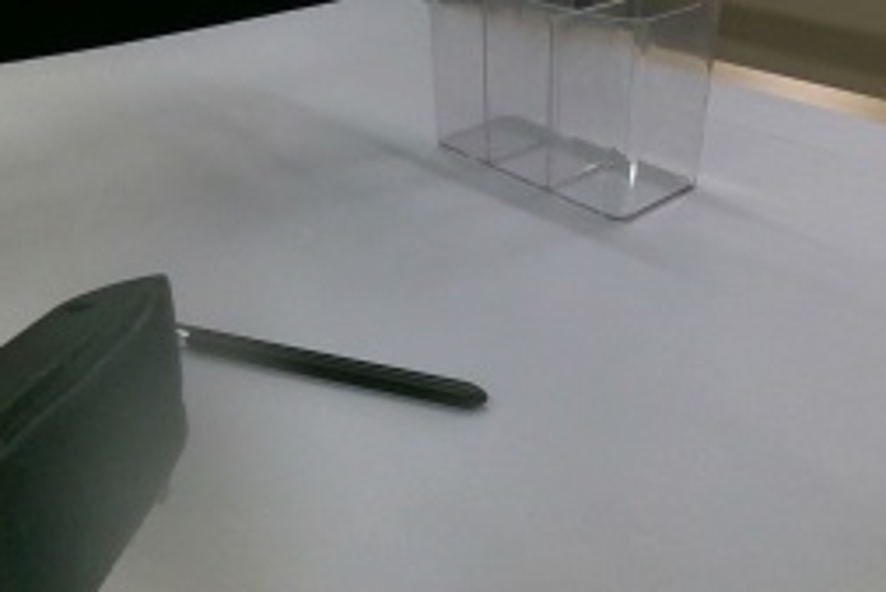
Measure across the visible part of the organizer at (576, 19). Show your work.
Physical span ≈ 13.1 cm
Edge pixels: (436, 57), (707, 91)
Span in pixels = √((707 − 436)² + (91 − 57)²) = 273 px
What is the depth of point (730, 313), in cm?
26.7
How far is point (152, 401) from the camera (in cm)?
8.0
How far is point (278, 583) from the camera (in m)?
0.179
